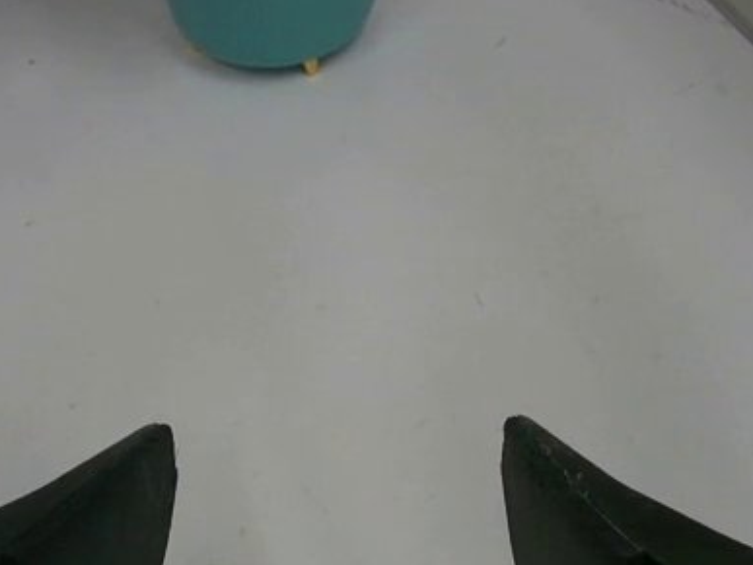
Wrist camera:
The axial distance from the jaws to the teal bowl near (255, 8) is 14.8 in.
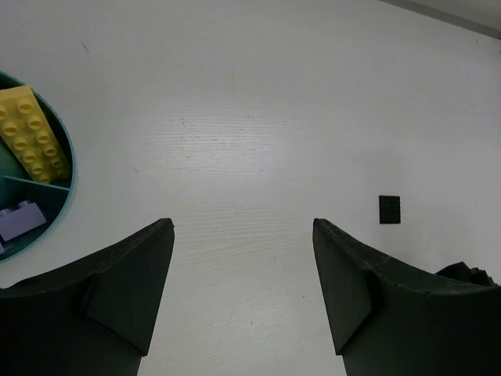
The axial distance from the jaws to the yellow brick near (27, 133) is 3.8 in.
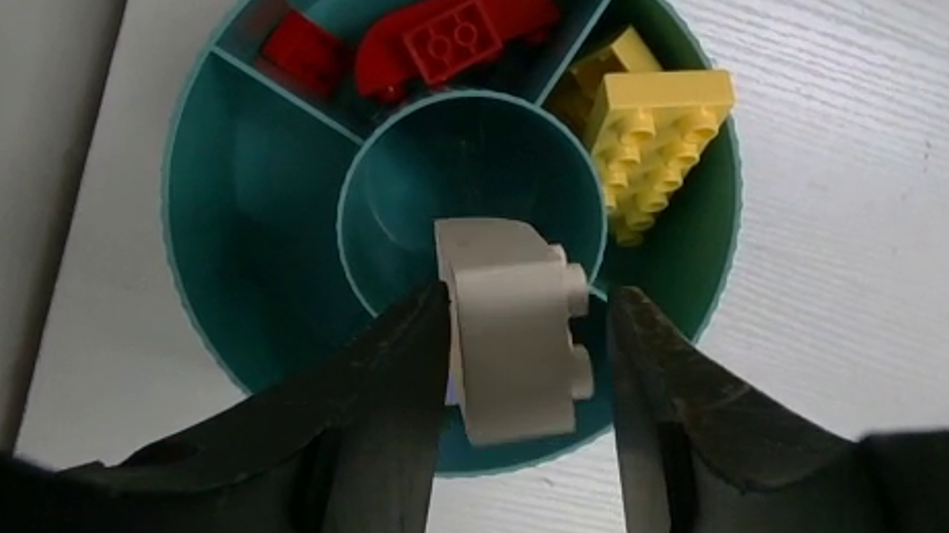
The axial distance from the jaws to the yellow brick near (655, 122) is 2.4 in.
